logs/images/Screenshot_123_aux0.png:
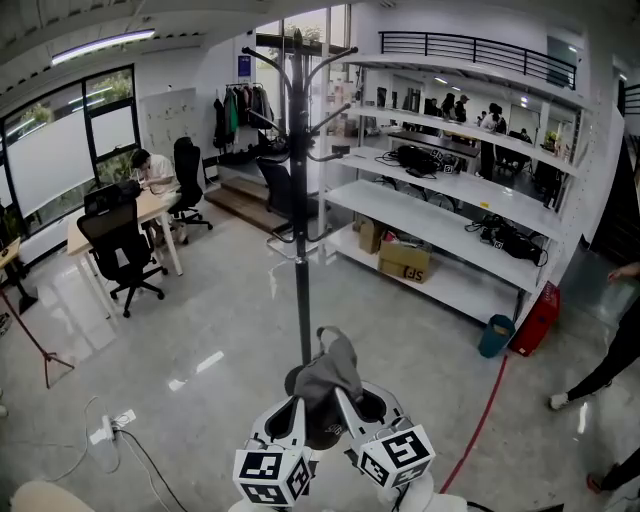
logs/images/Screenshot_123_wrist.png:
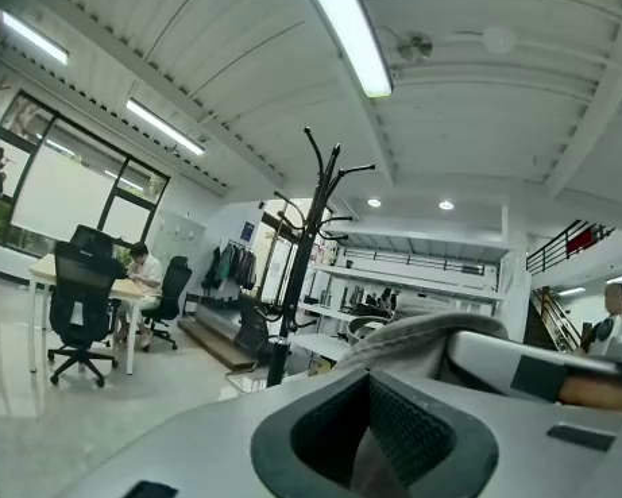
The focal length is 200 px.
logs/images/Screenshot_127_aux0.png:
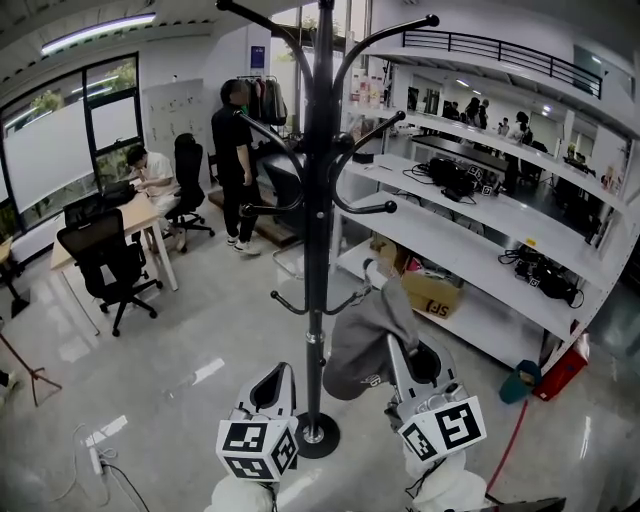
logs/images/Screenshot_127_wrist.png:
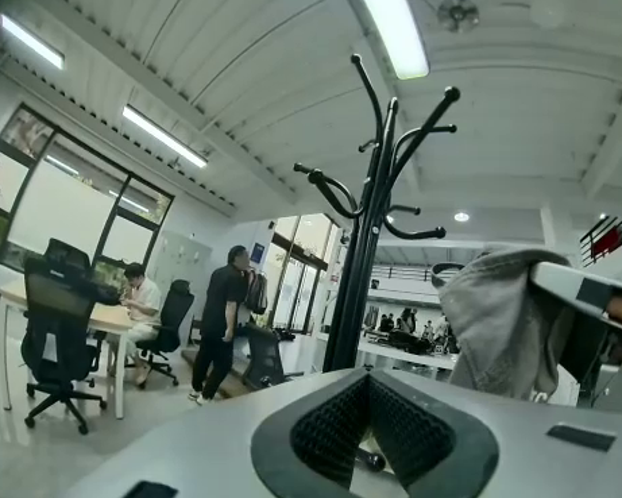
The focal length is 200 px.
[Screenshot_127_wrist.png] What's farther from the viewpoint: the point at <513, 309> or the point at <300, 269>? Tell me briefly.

Probably the point at <300, 269>.

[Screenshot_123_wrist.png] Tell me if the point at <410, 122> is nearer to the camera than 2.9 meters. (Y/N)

Y

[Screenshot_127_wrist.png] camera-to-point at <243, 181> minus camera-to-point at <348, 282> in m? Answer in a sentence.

Depth difference is 2.88 meters.

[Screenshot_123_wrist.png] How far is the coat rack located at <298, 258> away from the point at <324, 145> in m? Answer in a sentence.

I get 2.08 meters.

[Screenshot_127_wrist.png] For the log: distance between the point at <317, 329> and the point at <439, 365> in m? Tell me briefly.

Looks like 0.94 meters.

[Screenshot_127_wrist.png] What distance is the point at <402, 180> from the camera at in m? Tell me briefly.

Approximately 2.11 meters.

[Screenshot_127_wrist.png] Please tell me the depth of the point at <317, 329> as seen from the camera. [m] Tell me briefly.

Somewhere near 1.54 meters.

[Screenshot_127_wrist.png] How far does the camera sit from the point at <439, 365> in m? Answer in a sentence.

I'd say 0.96 meters.

